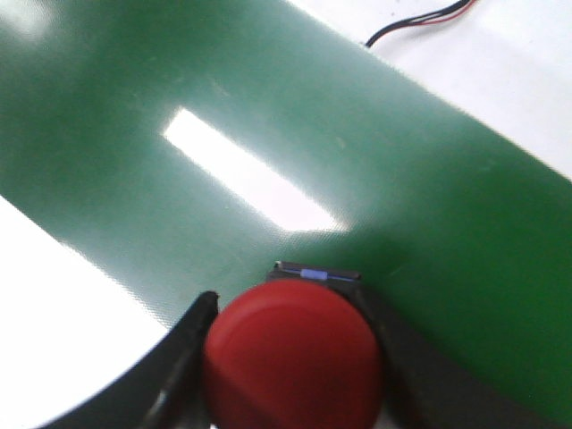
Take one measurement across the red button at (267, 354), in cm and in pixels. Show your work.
True span ~ 3.5 cm
Opposite edges: (204, 354), (380, 354)
Span in the image = 380 - 204 = 176 px
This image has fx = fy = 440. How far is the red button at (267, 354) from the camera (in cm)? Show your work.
Distance = focal length * true span / span in the image = 440 * 3.5 / 176 = 8.8 cm
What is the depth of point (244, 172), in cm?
19.3
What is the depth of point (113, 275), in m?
0.20
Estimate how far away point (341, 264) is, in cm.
18.5
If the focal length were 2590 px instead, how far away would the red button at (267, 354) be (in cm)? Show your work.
Distance = focal length * true span / span in the image = 2590 * 3.5 / 176 = 51.5 cm
